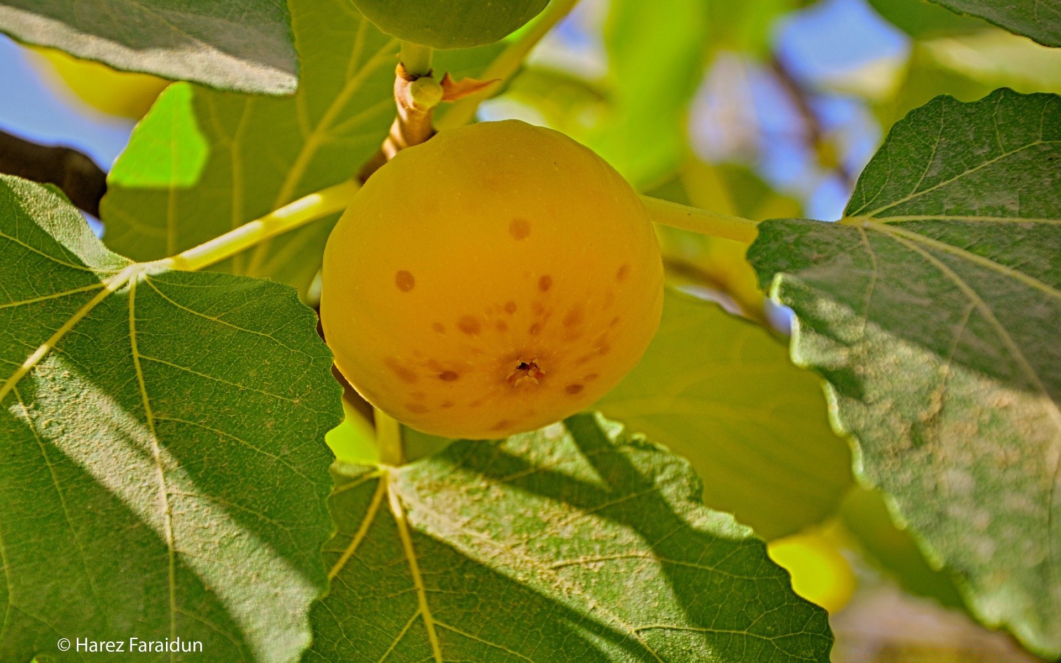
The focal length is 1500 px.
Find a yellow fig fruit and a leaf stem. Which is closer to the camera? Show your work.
Yellow fig fruit: pixel (489, 282), depth ≈ 19.5 cm
Leaf stem: pixel (264, 228), depth ≈ 23.6 cm
Depths: 19.5 < 23.6
Answer: yellow fig fruit
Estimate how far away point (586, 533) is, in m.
0.240
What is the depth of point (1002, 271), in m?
0.197
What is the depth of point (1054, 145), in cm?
21.2
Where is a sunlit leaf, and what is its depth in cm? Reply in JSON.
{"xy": [553, 559], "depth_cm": 23.5}
